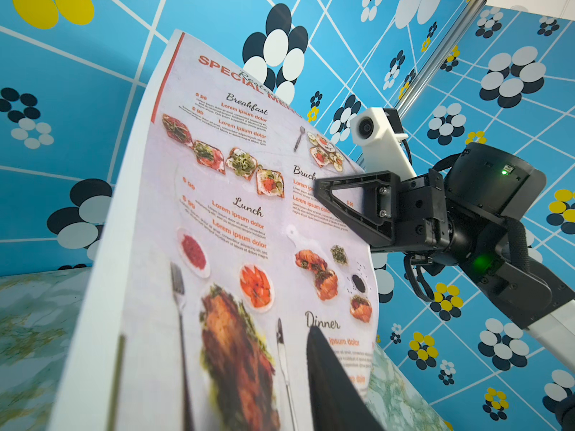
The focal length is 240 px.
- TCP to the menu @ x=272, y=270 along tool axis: 6 centimetres
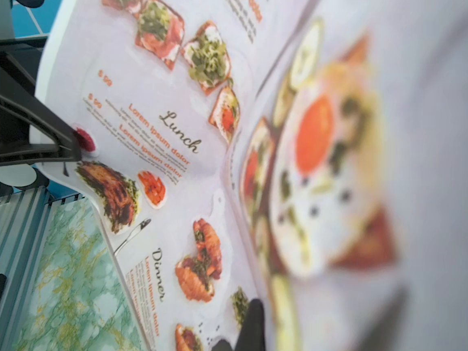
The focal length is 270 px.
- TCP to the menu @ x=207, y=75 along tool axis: 9 centimetres
